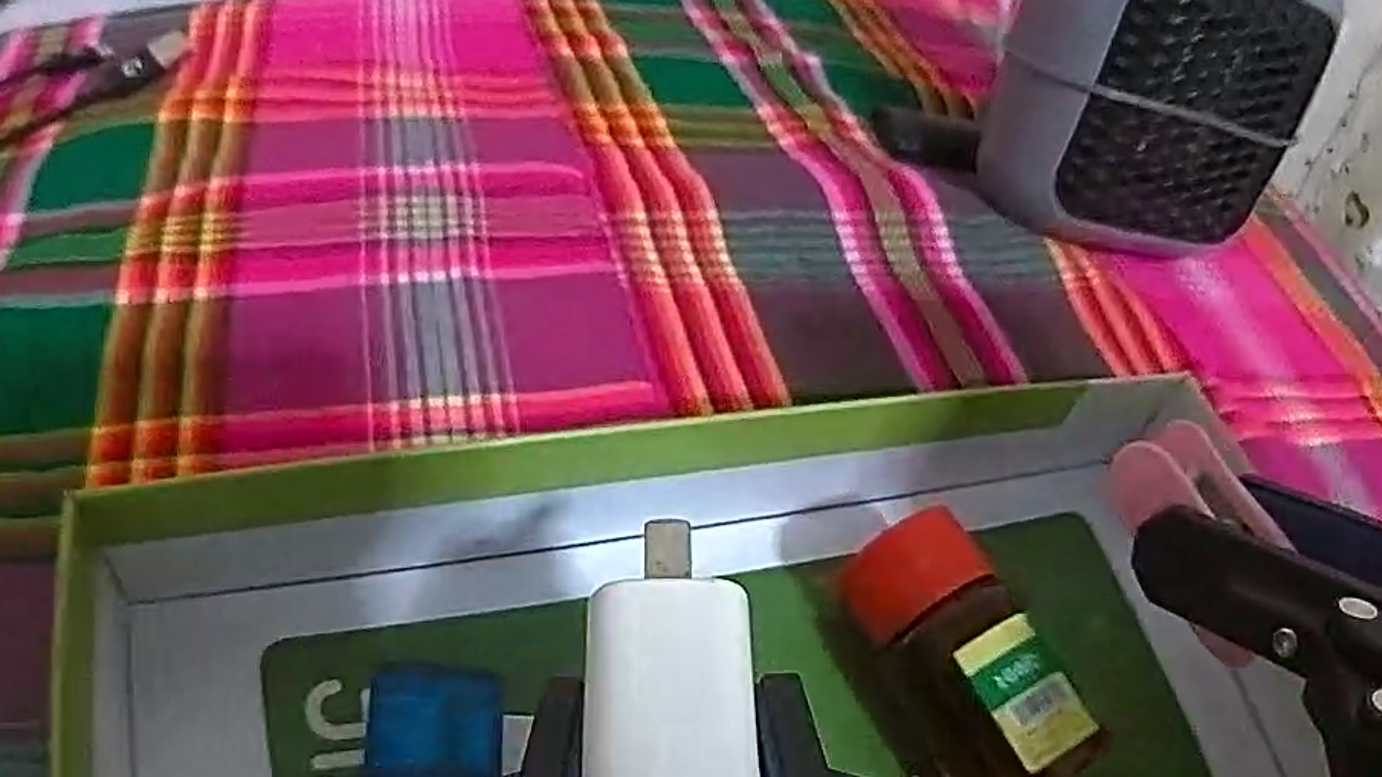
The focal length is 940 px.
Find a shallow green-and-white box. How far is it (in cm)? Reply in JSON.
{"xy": [603, 441], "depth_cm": 15.9}
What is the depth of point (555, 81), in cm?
29.0
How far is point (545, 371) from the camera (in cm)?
21.0
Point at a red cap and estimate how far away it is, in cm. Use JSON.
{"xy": [915, 577], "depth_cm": 16.1}
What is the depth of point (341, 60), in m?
0.272
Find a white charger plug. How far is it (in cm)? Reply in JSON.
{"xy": [672, 747], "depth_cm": 9.5}
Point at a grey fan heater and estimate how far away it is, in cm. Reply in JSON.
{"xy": [1168, 52], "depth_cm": 23.0}
